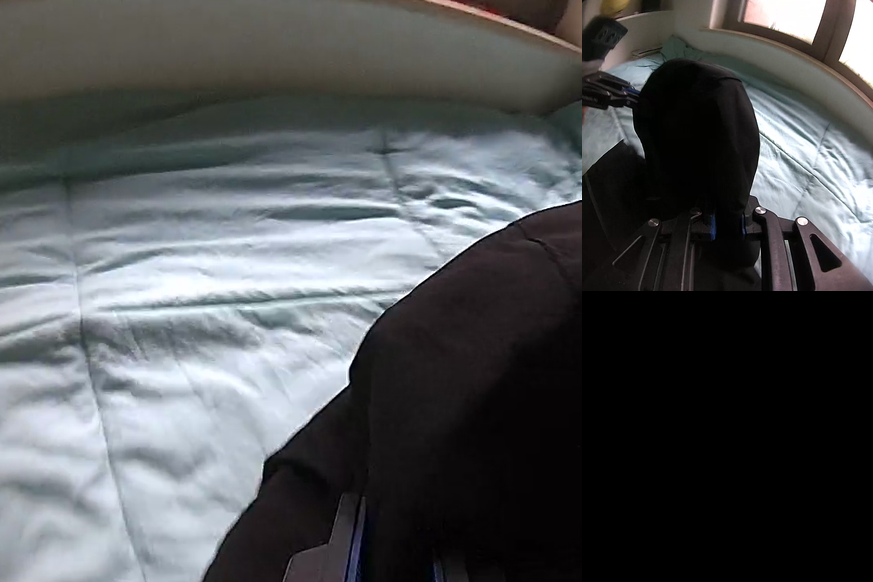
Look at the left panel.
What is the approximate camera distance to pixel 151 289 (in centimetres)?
42.6

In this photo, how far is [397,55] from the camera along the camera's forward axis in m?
0.652

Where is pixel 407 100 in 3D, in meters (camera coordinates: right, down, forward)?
(0.155, -0.282, 0.688)

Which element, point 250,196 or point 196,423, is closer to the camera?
point 196,423

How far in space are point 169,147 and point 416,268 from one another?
30.4cm

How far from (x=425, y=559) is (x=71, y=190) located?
0.519 metres

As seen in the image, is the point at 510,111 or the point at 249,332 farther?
the point at 510,111

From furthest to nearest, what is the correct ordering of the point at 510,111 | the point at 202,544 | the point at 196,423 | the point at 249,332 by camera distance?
the point at 510,111 > the point at 249,332 > the point at 196,423 > the point at 202,544

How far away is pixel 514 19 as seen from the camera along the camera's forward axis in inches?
31.41

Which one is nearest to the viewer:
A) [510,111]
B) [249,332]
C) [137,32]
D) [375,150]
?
[249,332]

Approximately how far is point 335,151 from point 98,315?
347mm

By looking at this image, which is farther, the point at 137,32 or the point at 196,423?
the point at 137,32

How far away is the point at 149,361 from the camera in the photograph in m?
0.375

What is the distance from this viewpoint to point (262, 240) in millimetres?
506

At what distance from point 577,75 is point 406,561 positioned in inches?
37.29

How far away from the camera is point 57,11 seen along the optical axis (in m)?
0.459

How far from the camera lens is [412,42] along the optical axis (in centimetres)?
64.3

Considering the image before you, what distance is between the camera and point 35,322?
0.378 metres

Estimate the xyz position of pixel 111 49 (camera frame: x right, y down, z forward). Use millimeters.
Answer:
(-223, -287, 523)

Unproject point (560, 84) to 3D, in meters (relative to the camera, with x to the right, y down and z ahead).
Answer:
(0.456, -0.396, 0.766)

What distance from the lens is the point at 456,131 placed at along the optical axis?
2.225 ft

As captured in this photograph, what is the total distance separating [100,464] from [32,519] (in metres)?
0.062

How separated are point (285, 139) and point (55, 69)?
11.74 inches
